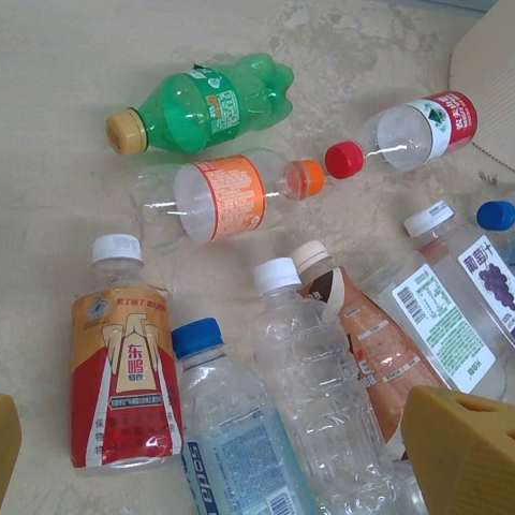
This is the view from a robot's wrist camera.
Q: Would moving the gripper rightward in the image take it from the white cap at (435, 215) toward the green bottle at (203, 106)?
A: no
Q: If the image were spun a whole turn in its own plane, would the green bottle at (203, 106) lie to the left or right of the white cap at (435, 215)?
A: left
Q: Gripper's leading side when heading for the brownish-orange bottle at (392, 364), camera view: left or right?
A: right
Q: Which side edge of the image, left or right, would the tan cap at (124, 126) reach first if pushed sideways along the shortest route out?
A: left
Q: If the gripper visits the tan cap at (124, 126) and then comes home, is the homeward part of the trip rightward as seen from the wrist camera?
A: yes
